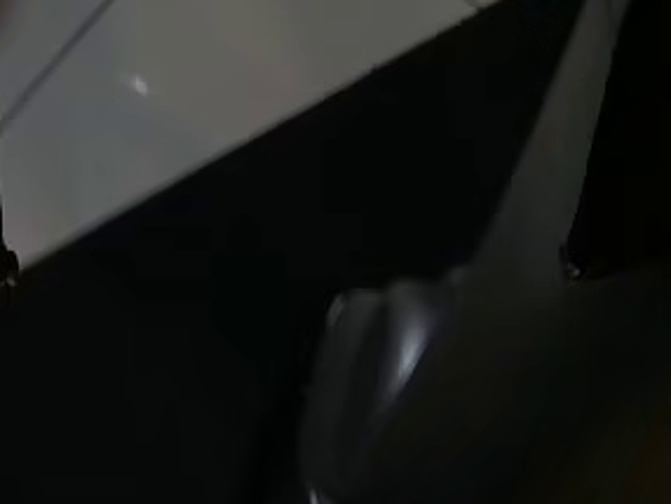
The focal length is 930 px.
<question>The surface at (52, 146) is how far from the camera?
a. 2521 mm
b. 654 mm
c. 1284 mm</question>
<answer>b.</answer>
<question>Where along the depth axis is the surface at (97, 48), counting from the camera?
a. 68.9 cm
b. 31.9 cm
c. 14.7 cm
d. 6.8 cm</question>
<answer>a.</answer>
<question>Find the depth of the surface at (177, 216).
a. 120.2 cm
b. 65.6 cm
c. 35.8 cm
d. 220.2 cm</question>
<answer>b.</answer>
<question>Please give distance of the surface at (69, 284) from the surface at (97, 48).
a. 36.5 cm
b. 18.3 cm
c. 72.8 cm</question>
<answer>b.</answer>
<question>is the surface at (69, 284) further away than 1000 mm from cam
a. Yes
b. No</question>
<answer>b.</answer>
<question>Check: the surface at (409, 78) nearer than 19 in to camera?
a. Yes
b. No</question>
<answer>b.</answer>
